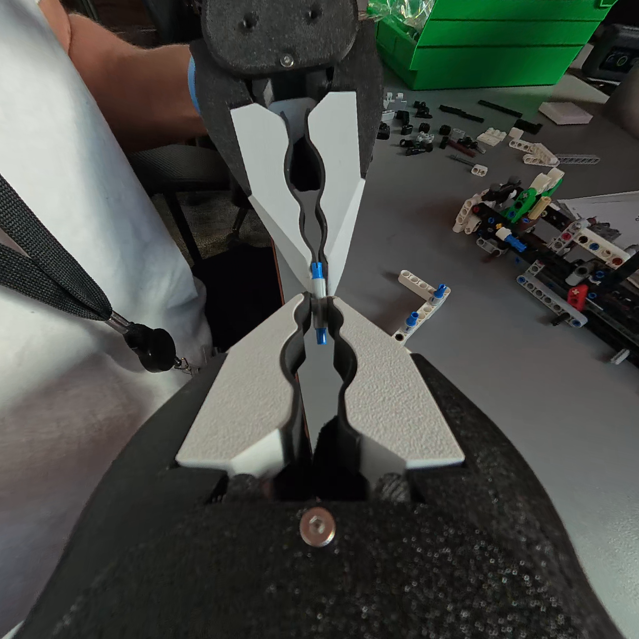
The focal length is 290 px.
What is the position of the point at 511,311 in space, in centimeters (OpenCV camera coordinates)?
(14.6, -0.5, 21.7)

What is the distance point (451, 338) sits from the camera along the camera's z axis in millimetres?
201

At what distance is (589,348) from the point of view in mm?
201

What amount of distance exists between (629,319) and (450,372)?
13.1 centimetres

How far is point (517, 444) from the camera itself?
0.532 ft

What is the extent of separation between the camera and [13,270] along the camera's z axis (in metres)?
0.13

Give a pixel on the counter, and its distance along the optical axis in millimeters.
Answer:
[537,407], 175 millimeters

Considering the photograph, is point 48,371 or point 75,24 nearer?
point 48,371

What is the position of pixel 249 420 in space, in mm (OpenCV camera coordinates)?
(-18, 26, 72)

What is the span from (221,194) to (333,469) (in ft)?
5.22

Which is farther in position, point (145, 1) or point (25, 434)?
point (145, 1)

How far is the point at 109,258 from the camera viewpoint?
0.20 m

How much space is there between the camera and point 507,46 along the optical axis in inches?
16.71

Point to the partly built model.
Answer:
[559, 252]

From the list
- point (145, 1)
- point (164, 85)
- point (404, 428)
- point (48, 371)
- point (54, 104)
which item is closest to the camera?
point (404, 428)

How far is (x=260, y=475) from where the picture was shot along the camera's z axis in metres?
0.07

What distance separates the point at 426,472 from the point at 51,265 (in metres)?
0.18

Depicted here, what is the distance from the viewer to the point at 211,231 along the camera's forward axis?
1328 millimetres
